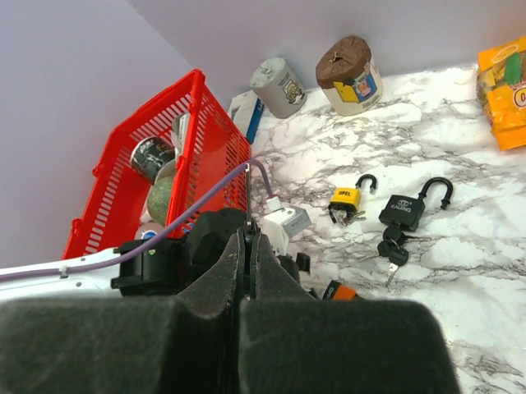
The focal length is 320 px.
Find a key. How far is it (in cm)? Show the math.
Position in the image: (399, 256)
Endpoints: (388, 277), (402, 248)
Apparent size = √((402 − 388)² + (277 − 248)²) = 32 px
True size ≈ 5.0 cm
Depth = focal length × true size / apparent size = 320 × 5.0 / 32 = 50.0 cm
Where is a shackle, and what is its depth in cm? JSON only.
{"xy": [437, 180], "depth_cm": 51.1}
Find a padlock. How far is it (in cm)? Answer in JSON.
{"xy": [343, 213], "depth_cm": 57.1}
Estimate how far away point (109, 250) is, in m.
0.38
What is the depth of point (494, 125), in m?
0.46
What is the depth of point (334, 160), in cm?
67.0
